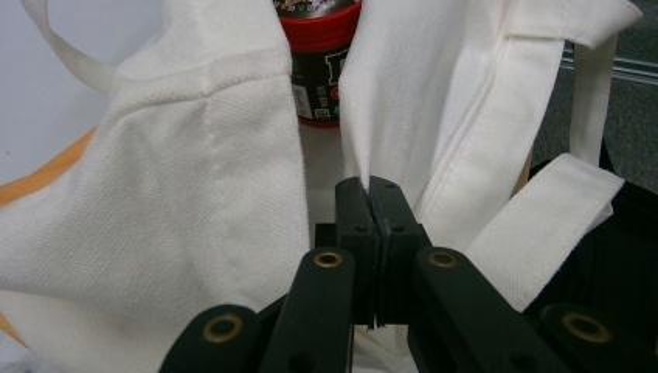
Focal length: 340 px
Prompt: Report the point-to-point distance between the spot at pixel column 505, row 196 and the can at column 322, row 53.
Response: The actual distance between the spot at pixel column 505, row 196 and the can at column 322, row 53 is close to 104 millimeters.

Prompt: Next, the distance between the spot at pixel column 363, row 126 and the white cloth at column 235, row 193.
Response: The spot at pixel column 363, row 126 and the white cloth at column 235, row 193 sit about 47 millimeters from each other.

Prompt: the depth at the spot at pixel column 342, row 210?
Response: Along the camera's viewing axis, the spot at pixel column 342, row 210 is 90 millimeters out.

Prompt: How far off is the spot at pixel column 396, row 223 from the spot at pixel column 166, row 207?
Response: Taking depth into account, the spot at pixel column 166, row 207 and the spot at pixel column 396, row 223 are 71 millimeters apart.

Prompt: Does the spot at pixel column 34, row 53 lie farther from the camera than the can at column 322, row 53? Yes or no?
Response: yes

